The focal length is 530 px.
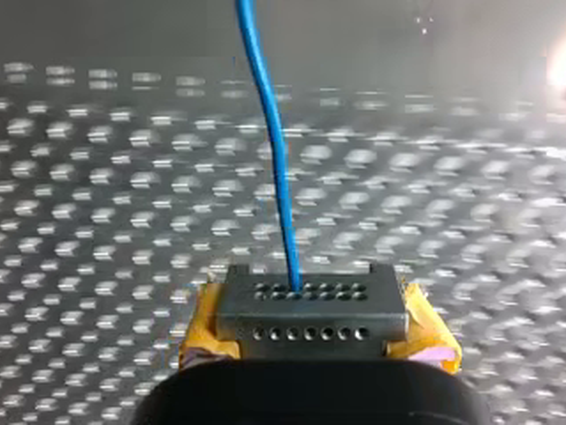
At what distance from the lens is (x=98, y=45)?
0.784 feet

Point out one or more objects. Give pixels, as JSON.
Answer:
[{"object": "blue cable", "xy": [278, 160]}]

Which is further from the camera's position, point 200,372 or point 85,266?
point 85,266

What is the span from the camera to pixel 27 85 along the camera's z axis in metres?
0.250

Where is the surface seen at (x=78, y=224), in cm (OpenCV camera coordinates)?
(-10.2, 0.6, 26.9)

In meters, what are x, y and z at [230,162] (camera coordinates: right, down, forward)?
(-0.024, -0.023, 0.247)

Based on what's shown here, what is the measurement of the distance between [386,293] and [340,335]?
0.015 m

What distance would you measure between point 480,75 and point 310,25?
0.073 m

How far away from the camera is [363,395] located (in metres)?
0.076

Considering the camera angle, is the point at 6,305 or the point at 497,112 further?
the point at 6,305

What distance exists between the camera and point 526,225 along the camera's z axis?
0.237 m

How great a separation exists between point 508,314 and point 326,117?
129mm

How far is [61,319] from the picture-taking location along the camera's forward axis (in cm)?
28.9

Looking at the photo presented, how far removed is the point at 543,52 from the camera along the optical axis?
21.3 cm

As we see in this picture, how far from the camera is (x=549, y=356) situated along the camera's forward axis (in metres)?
0.257

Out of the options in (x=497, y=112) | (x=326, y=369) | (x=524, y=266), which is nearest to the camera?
(x=326, y=369)

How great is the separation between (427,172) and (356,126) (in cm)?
3.8

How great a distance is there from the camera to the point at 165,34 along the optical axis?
0.764ft
